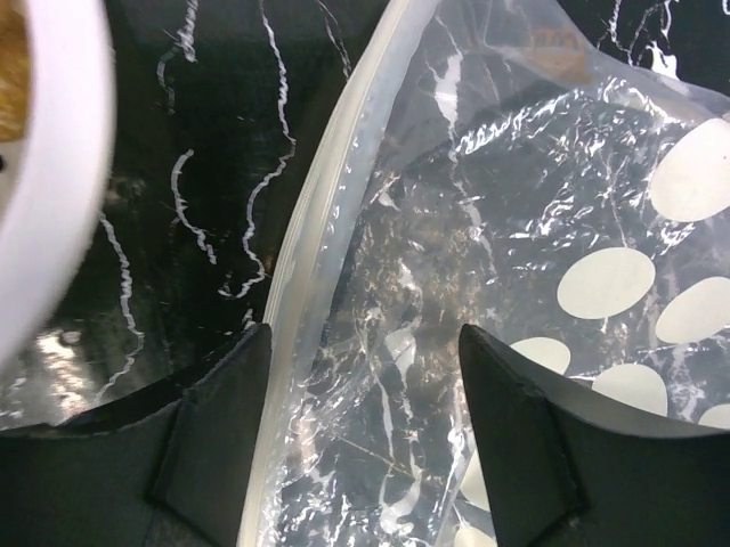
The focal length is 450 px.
Question: I want to know how far the spot at [234, 133] is from the spot at [230, 419]. I need it in meters. Leave out the unit.
Answer: 0.102

Question: The spot at [536, 418] and the spot at [42, 127]: distance, in meters? Leave out the unit.
Answer: 0.099

Question: what depth is the spot at [524, 478] at
I need it in meters. Leave out the unit.
Answer: 0.092

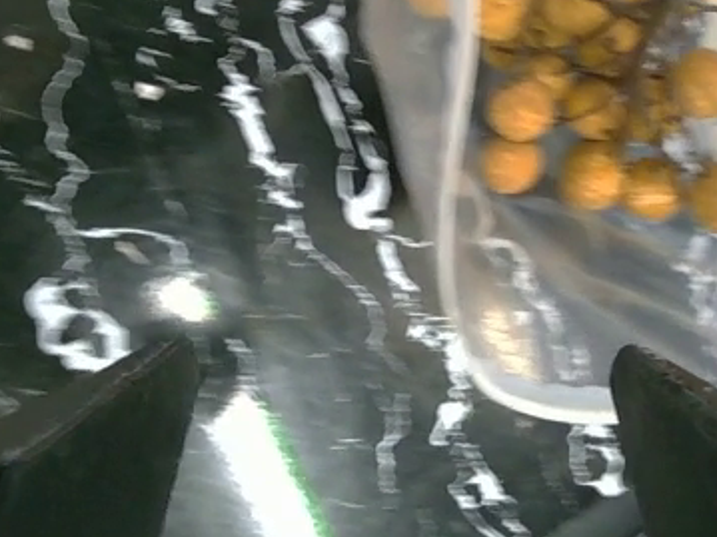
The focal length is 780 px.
Question: I want to know how far the spot at [258, 30] is from the spot at [178, 198]. I need it in meters. Leave out the unit.
Answer: 0.079

Question: The spot at [714, 524] and the spot at [492, 408]: distance, in meters? Leave out the unit.
Answer: 0.262

Question: what depth is the spot at [492, 408] at
I need it in meters. Leave out the unit.
Answer: 0.360

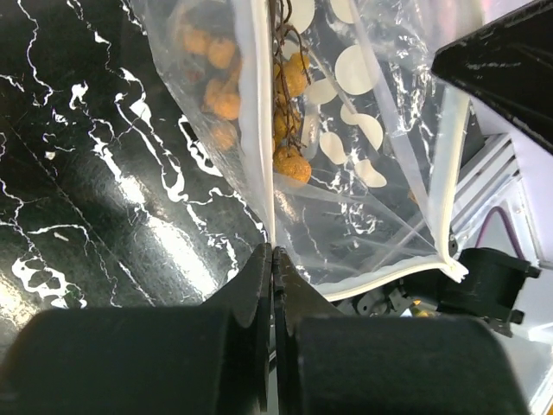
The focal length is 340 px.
Question: I want to know how far the spot at [55, 168] is from the spot at [179, 83]. I need it in meters. Leave out the unit.
Answer: 0.124

Question: The spot at [29, 192] and the spot at [95, 110]: distance, in meters? Leave out the unit.
Answer: 0.082

Question: what depth is the spot at [61, 304] at
I need it in meters. Leave out the unit.
Answer: 0.272

